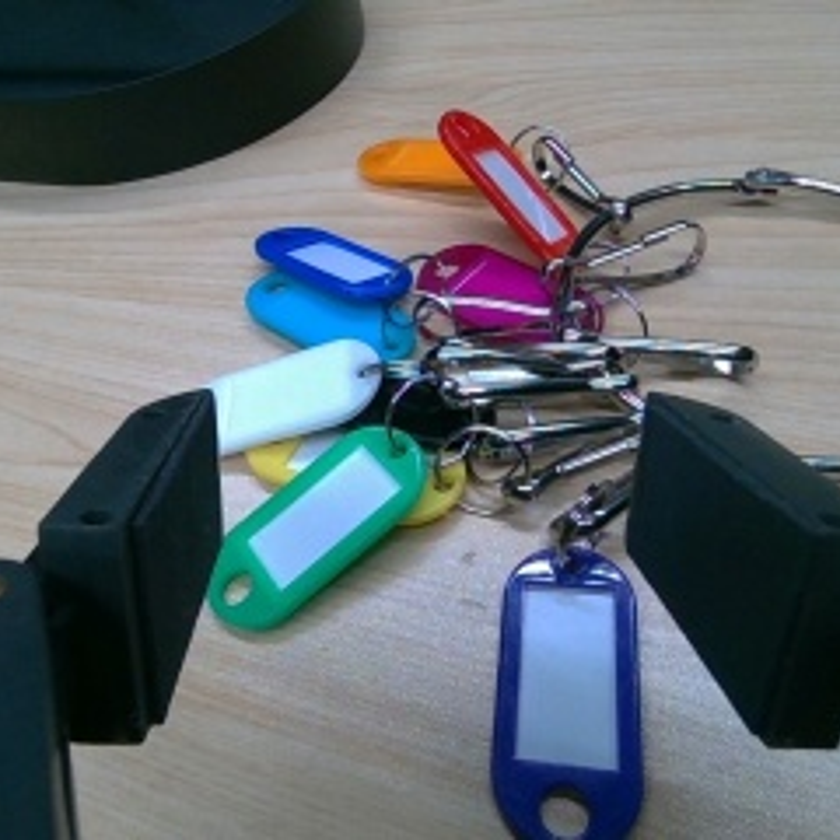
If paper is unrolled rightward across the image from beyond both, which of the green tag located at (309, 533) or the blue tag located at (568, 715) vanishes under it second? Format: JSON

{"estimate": "the blue tag"}

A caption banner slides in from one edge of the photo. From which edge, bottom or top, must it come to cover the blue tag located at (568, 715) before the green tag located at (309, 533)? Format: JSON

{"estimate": "bottom"}

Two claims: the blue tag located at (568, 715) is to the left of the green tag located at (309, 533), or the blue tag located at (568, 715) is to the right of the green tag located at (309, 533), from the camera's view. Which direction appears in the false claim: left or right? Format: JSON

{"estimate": "left"}

